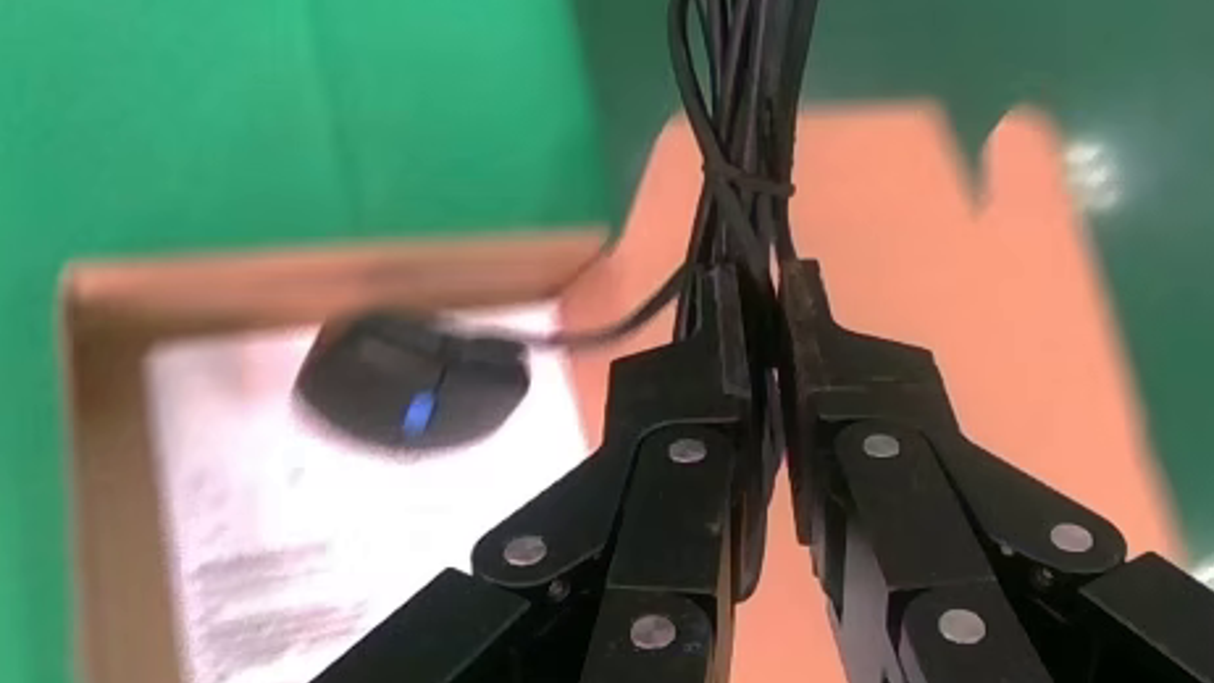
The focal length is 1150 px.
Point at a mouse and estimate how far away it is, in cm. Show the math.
Location: (416, 384)
Endpoints: (307, 357), (510, 409)
Span in pixels = √((510 - 307)² + (409 - 357)²) = 210 px
Actual span ≈ 7.2 cm
Depth = focal length × actual span / span in pixels = 1150 × 7.2 / 210 = 39.4 cm
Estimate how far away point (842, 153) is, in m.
0.453
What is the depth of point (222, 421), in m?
0.378
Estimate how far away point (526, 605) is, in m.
0.096
